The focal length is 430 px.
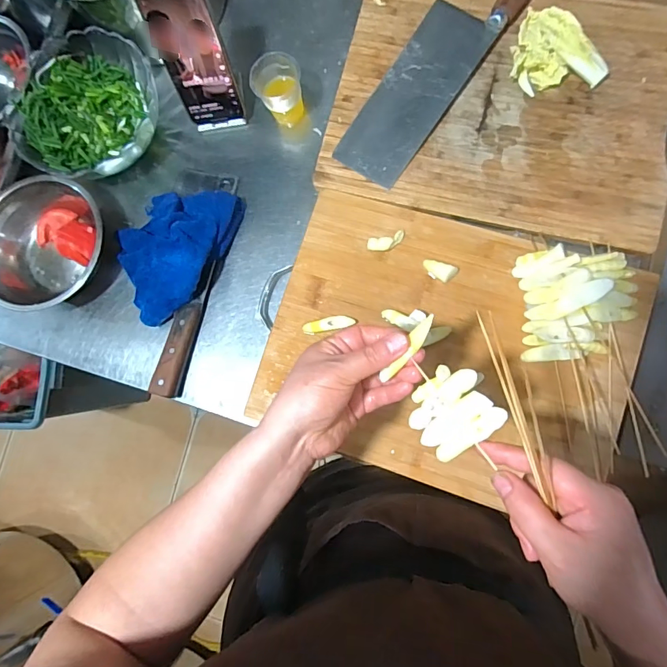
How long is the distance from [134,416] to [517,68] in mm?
1385

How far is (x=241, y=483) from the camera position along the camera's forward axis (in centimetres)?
30.6

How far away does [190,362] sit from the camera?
54.7 centimetres

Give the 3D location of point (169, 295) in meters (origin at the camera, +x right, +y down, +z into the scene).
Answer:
(-0.195, -0.046, 0.516)

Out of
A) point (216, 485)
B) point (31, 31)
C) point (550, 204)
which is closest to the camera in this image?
point (216, 485)

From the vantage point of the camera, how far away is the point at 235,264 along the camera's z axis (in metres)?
0.557

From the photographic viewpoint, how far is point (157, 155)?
1.989 feet

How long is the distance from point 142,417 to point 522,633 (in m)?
1.383

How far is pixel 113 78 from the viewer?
0.585 metres

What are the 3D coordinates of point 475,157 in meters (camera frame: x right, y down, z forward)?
(0.171, -0.211, 0.513)

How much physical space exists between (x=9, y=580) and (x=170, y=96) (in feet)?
4.710

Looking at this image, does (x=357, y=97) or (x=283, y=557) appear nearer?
(x=283, y=557)

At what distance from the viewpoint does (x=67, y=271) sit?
58.3 centimetres

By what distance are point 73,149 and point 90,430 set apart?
104.8 cm

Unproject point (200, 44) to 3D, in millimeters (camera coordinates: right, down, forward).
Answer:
(-153, -333, 499)

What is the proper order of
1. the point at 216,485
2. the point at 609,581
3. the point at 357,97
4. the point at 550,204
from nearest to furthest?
the point at 609,581, the point at 216,485, the point at 550,204, the point at 357,97

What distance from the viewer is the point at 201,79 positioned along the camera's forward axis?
0.535 m

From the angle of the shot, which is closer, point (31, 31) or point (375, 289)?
point (375, 289)

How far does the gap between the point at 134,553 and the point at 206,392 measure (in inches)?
9.51

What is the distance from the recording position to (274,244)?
1.826 ft

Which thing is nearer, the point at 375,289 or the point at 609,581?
the point at 609,581

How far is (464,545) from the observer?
1.216ft

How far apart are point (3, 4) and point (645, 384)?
1.470 metres
